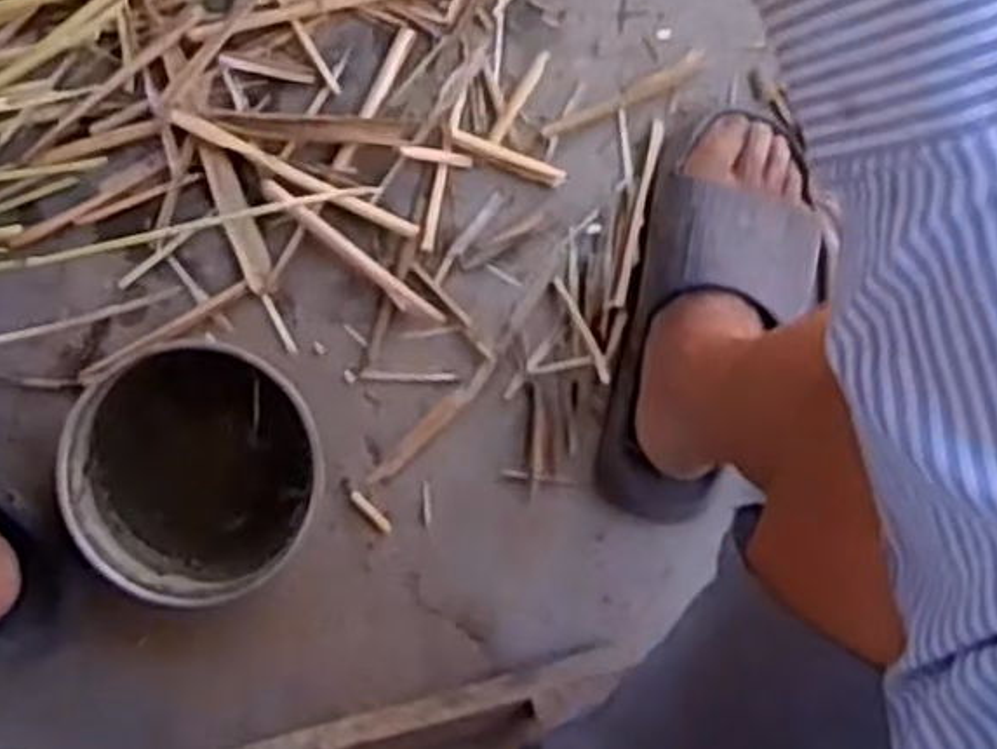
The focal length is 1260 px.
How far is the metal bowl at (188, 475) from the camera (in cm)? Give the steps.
Edge pixels: (188, 341), (188, 610)
Actual size ≈ 17.4 cm
Apparent size = 610 − 341 = 269 px
Depth = focal length × actual size ÷ apparent size = 1260 × 17.4 ÷ 269 = 81.5 cm
